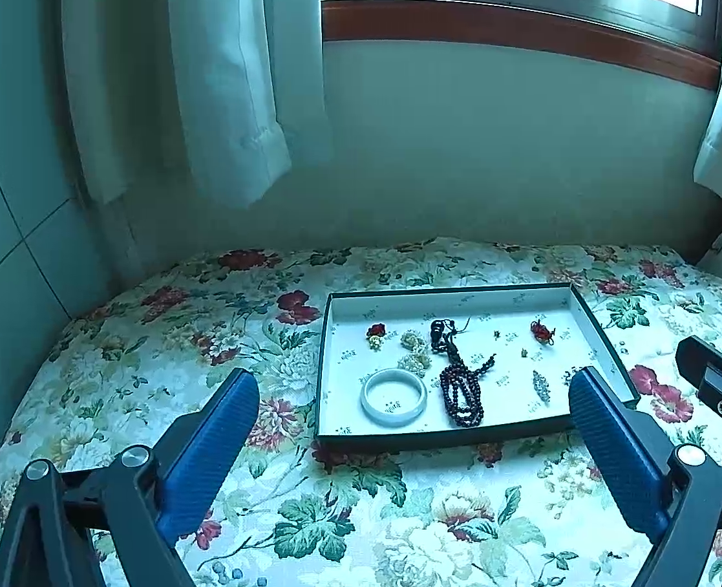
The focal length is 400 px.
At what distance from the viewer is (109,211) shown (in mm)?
704

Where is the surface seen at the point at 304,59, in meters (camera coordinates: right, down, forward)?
(-0.089, -0.321, 0.482)

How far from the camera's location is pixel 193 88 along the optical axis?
0.397 meters

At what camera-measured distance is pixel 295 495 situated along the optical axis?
1.079 ft

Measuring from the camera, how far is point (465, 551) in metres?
0.273

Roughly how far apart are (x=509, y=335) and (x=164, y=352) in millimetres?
448

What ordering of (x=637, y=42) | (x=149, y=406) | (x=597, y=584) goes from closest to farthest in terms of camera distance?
(x=597, y=584) → (x=149, y=406) → (x=637, y=42)

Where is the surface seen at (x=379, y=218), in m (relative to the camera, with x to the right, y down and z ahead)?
(0.032, -0.137, 0.719)

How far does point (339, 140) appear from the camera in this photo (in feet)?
2.092

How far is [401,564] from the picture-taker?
271mm

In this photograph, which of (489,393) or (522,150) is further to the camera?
(522,150)

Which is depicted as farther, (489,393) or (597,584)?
(489,393)

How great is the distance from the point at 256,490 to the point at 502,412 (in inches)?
10.09

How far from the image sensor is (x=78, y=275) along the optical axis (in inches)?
25.54

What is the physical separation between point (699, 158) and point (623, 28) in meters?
0.287

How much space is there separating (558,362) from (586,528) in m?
0.209

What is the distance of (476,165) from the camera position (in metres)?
0.656

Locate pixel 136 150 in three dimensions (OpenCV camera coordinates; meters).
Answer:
(-0.380, -0.225, 0.555)

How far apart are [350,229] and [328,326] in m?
0.299

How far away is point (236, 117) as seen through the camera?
1.418 feet

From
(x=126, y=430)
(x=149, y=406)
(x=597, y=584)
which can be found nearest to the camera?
(x=597, y=584)

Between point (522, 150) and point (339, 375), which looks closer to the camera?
point (339, 375)

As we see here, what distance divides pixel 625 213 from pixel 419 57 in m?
0.534
